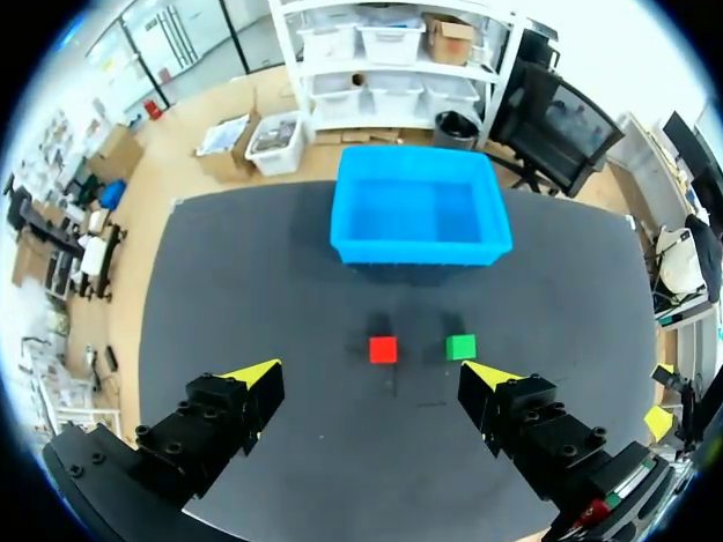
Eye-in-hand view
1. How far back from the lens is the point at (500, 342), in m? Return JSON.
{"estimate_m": 0.293}
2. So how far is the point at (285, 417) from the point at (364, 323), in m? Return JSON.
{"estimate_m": 0.175}
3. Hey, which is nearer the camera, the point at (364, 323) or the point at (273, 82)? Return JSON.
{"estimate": "point at (364, 323)"}
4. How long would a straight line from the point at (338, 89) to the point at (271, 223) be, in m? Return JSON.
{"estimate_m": 1.196}
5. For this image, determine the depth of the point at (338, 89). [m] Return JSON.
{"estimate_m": 1.102}
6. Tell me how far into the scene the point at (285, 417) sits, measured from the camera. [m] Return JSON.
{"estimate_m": 0.276}
